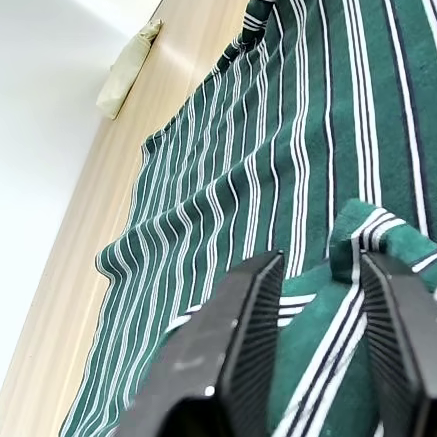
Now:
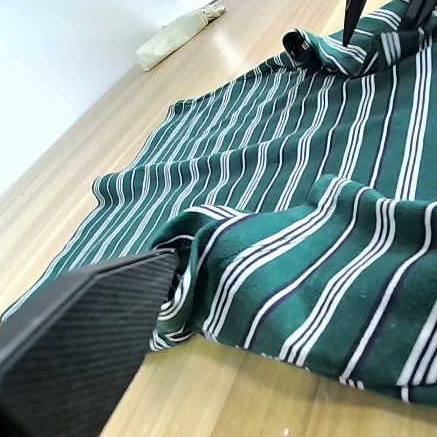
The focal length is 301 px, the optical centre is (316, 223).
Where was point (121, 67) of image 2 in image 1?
[90, 125]
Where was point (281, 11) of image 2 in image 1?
out of view
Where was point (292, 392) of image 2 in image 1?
out of view
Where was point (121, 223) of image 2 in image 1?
[134, 301]
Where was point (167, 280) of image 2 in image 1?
on the gripper
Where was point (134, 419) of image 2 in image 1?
out of view
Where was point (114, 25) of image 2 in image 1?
[66, 86]
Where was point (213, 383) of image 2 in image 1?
out of view
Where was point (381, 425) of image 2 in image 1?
out of view
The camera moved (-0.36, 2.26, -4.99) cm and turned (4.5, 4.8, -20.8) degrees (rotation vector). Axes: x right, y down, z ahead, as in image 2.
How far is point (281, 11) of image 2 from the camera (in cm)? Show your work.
In image 1: out of view, so can't triangulate
Depth by eye ≈ 47.2 cm
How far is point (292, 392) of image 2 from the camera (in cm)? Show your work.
In image 1: out of view, so can't triangulate
Depth by eye ≈ 12.1 cm
